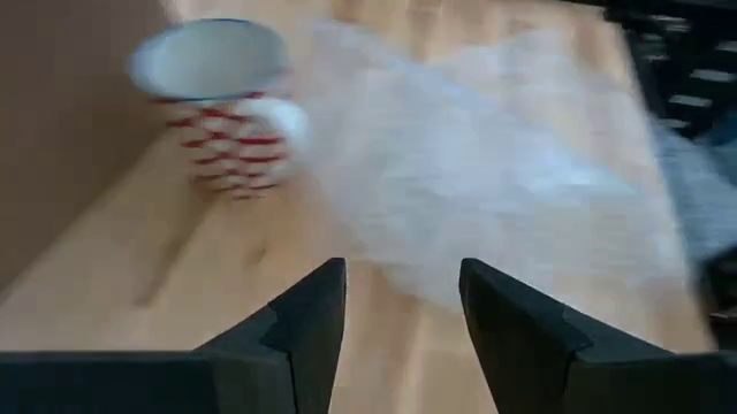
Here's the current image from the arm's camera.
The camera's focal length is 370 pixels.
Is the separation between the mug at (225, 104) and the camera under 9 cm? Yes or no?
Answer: No
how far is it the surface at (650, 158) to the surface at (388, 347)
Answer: 29.8 cm
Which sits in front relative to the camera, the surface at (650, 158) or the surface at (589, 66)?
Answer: The surface at (650, 158)
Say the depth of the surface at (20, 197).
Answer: 22.1 cm
